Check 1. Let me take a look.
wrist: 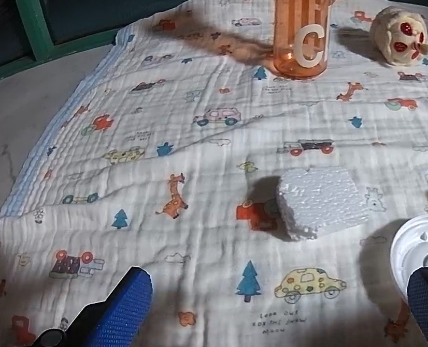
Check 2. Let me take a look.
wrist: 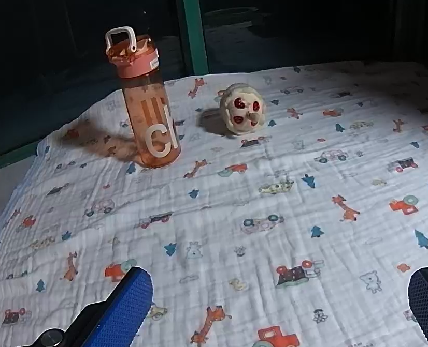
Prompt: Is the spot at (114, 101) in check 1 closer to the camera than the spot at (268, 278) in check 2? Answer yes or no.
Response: no

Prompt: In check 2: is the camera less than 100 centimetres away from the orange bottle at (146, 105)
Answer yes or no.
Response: yes

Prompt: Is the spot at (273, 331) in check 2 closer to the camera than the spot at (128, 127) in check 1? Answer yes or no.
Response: yes

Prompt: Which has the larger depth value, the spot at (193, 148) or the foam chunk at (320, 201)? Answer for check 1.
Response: the spot at (193, 148)

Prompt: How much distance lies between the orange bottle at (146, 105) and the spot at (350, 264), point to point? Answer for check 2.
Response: about 36.7 centimetres

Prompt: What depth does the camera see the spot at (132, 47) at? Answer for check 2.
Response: about 41.2 centimetres

